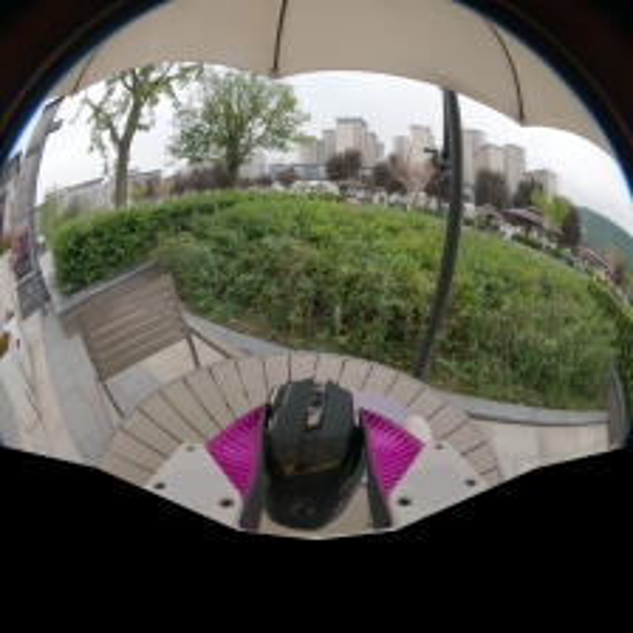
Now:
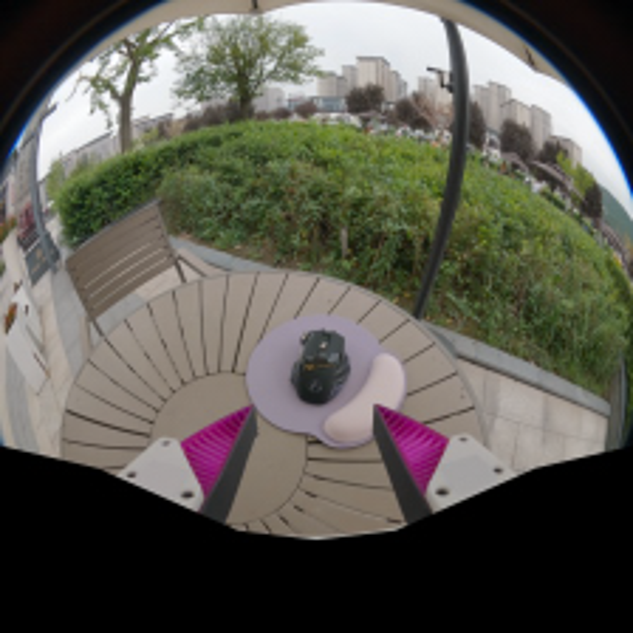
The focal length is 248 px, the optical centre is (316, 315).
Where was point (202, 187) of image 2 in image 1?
[198, 258]
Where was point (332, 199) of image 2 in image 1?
[325, 276]
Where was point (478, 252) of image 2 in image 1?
[464, 316]
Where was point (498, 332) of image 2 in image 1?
[487, 384]
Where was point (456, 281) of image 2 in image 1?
[444, 345]
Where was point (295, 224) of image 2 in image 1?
[290, 300]
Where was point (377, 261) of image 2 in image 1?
[371, 334]
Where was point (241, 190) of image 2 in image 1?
[235, 264]
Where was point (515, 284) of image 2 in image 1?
[499, 338]
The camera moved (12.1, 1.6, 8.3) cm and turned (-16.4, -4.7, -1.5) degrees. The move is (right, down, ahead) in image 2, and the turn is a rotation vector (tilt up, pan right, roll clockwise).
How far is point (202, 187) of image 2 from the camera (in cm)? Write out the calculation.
Match in image 1: (198, 258)
Lens distortion: too large to triangulate
Estimated depth ~ 197.6 cm
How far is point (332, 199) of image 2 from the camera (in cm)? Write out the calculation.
Match in image 1: (325, 276)
Lens distortion: too large to triangulate
Estimated depth ~ 164.5 cm
